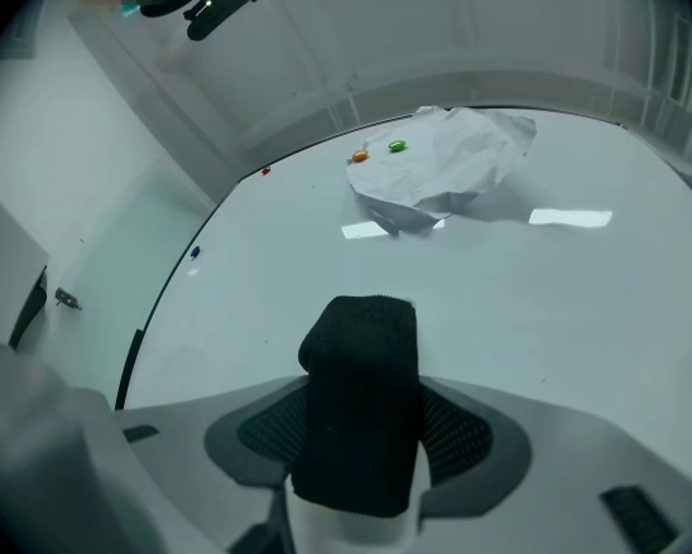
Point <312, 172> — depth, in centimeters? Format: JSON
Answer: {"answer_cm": 34.3}
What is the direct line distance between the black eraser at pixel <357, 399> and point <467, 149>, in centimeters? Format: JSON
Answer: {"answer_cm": 22.7}
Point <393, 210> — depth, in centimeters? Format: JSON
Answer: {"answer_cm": 17.0}
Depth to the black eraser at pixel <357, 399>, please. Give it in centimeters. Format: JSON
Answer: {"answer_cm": 8.6}
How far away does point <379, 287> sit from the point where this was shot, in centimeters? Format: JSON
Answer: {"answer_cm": 14.1}
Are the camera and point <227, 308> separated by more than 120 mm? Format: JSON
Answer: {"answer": true}
